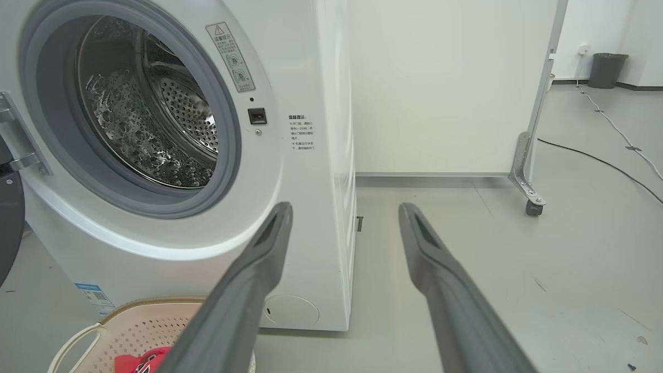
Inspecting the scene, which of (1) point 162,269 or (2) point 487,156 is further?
(2) point 487,156

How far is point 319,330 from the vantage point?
0.567 m

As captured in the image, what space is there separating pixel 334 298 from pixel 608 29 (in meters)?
3.709

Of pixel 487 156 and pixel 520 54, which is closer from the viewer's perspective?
pixel 520 54

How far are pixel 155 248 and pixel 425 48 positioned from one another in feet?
2.799

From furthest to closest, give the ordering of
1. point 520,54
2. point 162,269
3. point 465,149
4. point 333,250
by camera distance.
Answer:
point 465,149 → point 520,54 → point 162,269 → point 333,250

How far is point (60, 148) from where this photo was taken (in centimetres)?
41.5

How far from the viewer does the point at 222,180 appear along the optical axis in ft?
1.313

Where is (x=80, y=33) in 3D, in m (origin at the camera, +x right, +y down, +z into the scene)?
(-0.373, -0.227, 0.400)

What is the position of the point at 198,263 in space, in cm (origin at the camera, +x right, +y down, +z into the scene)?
(-23.3, 13.4, 46.4)

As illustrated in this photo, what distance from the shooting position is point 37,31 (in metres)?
0.333

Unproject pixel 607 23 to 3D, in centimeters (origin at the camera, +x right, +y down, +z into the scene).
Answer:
(259.4, -154.5, 246.2)

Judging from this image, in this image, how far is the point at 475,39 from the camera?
78.4 cm

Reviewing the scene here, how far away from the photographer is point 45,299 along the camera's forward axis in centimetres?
69.1

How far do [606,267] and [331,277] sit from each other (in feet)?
2.434

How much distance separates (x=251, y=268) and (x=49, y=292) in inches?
41.04

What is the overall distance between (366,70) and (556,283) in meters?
0.783

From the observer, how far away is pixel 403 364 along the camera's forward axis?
1.608 feet

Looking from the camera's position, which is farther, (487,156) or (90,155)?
(487,156)

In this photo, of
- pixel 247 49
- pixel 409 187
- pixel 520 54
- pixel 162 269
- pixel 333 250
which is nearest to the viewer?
pixel 247 49

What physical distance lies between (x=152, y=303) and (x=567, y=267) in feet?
3.179

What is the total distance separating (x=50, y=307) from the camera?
665 mm

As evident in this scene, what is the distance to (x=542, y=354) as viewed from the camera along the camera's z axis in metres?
0.480
